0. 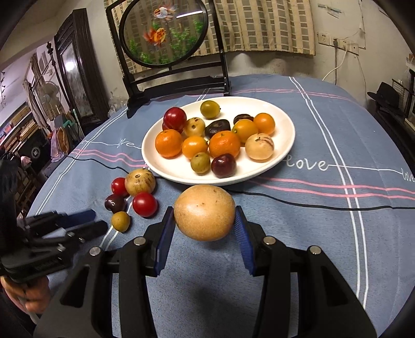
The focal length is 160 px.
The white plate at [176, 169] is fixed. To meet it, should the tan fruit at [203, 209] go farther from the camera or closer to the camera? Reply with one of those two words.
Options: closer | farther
farther
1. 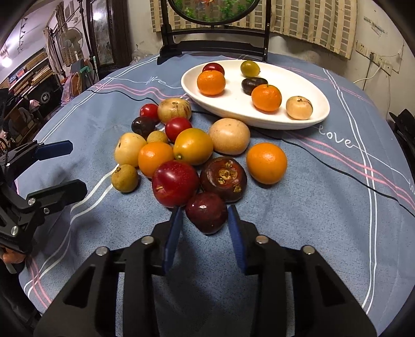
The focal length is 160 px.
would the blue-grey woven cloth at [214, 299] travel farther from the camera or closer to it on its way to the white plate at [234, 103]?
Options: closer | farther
farther
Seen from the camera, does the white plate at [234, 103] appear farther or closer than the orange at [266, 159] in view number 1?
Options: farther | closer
farther
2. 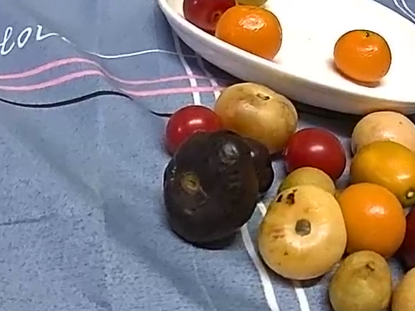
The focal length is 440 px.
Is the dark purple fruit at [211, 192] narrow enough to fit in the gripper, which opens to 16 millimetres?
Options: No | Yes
No
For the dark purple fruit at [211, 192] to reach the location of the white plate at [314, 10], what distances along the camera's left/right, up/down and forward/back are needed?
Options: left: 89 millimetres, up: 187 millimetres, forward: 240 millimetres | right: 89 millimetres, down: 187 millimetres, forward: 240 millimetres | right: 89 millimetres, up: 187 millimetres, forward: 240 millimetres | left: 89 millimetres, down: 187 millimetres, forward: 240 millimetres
right: 89 millimetres, up: 187 millimetres, forward: 240 millimetres
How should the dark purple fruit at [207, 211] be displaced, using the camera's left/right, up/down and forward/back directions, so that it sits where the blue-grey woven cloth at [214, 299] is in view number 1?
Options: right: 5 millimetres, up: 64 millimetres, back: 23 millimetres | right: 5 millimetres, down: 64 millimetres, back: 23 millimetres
right: 5 millimetres, down: 64 millimetres, back: 23 millimetres
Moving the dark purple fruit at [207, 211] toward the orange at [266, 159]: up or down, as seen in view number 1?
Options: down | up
up
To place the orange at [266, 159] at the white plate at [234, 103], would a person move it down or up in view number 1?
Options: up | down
up
